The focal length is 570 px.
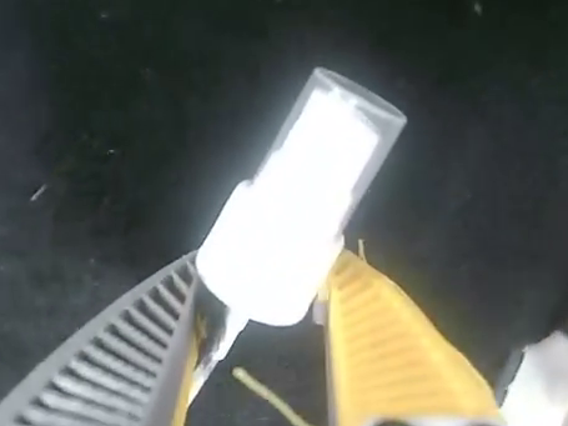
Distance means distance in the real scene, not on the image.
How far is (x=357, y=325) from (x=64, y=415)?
0.053 metres

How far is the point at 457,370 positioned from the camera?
9.8cm

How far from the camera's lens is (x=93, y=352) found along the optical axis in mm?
97

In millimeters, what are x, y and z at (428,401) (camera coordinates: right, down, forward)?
(23, 30, 92)

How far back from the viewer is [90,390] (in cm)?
9.1

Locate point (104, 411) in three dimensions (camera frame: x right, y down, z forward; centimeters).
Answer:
(-2.7, 3.0, 8.8)

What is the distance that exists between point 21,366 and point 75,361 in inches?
2.38

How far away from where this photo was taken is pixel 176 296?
0.112 meters

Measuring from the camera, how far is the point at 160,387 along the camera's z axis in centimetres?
9.3

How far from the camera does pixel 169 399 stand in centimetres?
9.7

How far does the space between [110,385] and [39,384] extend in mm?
11

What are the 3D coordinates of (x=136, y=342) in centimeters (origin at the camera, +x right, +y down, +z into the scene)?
(-2.6, 2.3, 10.1)

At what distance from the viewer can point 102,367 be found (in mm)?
95

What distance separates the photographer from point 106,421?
0.086 metres

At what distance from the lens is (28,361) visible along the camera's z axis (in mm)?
144
